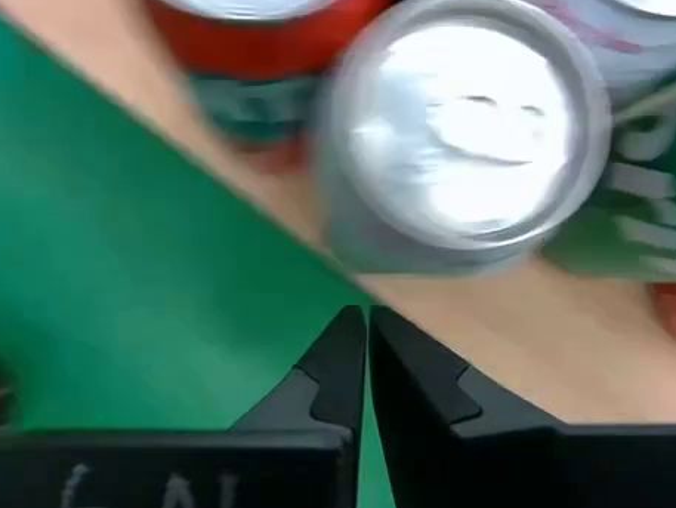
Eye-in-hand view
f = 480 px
The distance between the lens and the surface at (x=619, y=354) is 22.5 cm.
The vector from the surface at (x=551, y=251) to the surface at (x=527, y=381) has a length of 6.1 cm.
Given the surface at (x=247, y=206) and the surface at (x=527, y=381), the farther one from the lens is the surface at (x=247, y=206).
